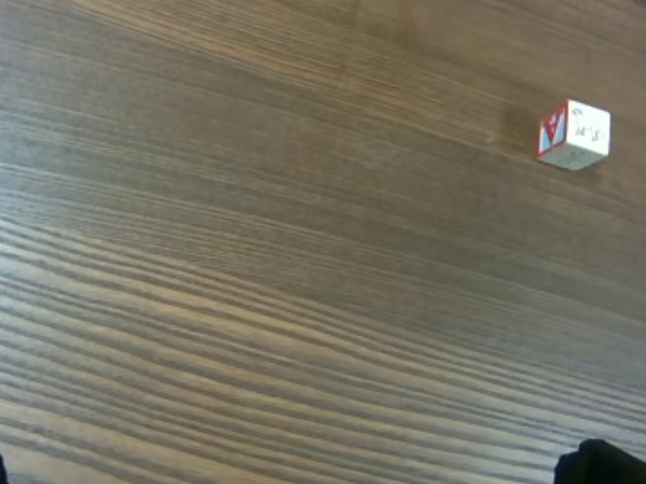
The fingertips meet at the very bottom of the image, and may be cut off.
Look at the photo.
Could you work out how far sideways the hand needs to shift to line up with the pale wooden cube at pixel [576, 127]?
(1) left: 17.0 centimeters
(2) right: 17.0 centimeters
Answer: 2
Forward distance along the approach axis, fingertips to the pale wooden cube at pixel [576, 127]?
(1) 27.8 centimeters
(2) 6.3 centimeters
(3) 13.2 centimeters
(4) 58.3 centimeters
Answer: 1
